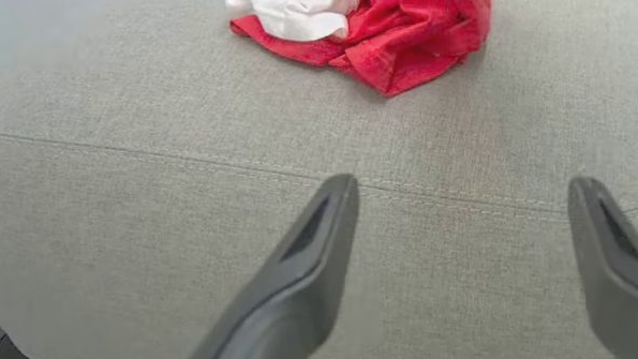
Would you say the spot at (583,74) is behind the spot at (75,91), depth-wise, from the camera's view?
No.
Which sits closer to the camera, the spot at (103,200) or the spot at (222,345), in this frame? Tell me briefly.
The spot at (222,345) is closer.
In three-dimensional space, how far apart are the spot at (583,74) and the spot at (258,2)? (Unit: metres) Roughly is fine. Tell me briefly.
Best guess: 0.22 m.
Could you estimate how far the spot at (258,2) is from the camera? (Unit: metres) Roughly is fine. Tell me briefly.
0.37 m.
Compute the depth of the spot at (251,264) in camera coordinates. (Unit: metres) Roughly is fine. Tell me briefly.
Depth: 0.33 m.
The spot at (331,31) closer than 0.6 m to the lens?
Yes.
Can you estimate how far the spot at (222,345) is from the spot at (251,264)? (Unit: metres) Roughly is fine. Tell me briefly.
Approximately 0.25 m.
